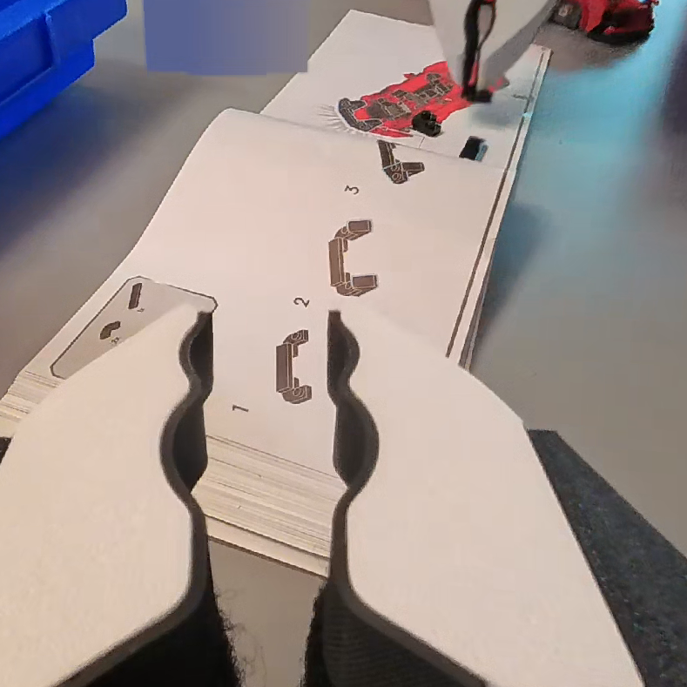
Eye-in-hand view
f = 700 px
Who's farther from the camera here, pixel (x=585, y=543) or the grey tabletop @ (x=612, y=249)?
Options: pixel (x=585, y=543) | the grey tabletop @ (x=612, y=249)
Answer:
the grey tabletop @ (x=612, y=249)
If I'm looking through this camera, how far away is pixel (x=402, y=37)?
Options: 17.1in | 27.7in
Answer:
17.1in
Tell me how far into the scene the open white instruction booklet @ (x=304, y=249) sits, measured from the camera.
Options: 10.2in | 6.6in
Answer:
10.2in
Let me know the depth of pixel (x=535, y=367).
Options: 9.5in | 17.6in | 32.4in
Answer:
9.5in
